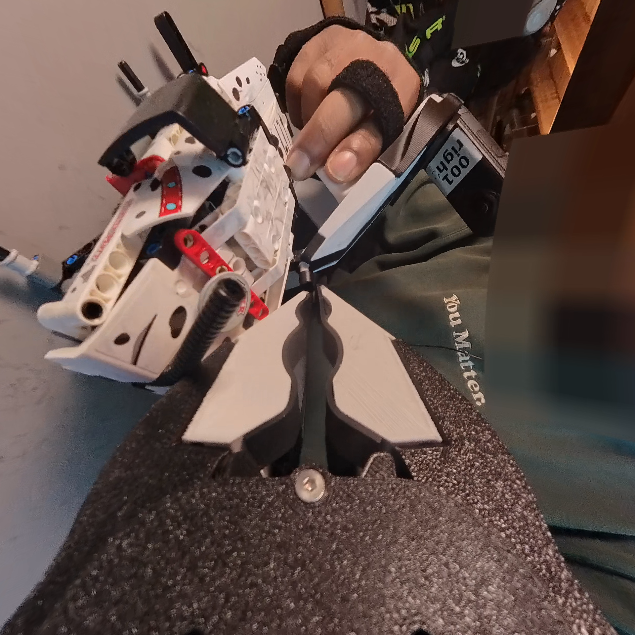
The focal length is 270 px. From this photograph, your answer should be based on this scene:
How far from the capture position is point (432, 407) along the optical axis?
0.072m

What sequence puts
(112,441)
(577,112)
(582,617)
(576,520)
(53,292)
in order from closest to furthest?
1. (582,617)
2. (53,292)
3. (112,441)
4. (576,520)
5. (577,112)

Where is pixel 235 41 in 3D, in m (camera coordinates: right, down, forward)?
(-0.071, -0.238, 0.230)

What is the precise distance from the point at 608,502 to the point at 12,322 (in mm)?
443

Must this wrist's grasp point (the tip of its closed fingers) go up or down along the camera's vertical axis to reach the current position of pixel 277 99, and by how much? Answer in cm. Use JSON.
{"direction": "up", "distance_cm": 10.9}

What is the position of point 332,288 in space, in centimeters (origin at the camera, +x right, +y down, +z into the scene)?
(2.1, -4.2, 38.7)

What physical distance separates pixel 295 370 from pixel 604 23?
15.251ft

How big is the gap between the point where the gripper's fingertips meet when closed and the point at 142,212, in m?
0.090

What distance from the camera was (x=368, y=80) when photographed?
0.420 ft

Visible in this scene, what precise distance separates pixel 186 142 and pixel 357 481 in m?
0.121

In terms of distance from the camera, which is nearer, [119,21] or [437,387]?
[437,387]

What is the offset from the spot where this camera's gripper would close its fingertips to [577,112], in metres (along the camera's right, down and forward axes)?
(3.230, -2.530, 3.155)

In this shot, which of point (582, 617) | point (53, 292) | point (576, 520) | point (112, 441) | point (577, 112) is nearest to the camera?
point (582, 617)

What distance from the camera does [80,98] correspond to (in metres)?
0.126

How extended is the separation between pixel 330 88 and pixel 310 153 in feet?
0.104

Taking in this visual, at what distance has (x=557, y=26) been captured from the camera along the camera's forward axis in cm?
448.5

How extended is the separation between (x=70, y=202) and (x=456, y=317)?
331 millimetres

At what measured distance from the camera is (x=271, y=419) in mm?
68

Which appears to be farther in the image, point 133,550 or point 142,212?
point 142,212

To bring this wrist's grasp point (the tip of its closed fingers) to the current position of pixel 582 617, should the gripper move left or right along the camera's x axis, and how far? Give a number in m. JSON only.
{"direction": "right", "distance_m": 0.040}

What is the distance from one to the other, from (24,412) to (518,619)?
16.2cm

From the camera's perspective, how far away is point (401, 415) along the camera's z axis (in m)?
0.070

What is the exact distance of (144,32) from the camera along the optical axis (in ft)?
0.510

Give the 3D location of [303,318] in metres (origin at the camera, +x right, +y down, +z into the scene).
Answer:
(-0.006, 0.001, 0.115)

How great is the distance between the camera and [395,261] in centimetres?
39.0

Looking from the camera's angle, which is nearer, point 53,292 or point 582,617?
point 582,617

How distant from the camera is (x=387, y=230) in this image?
42.2 centimetres
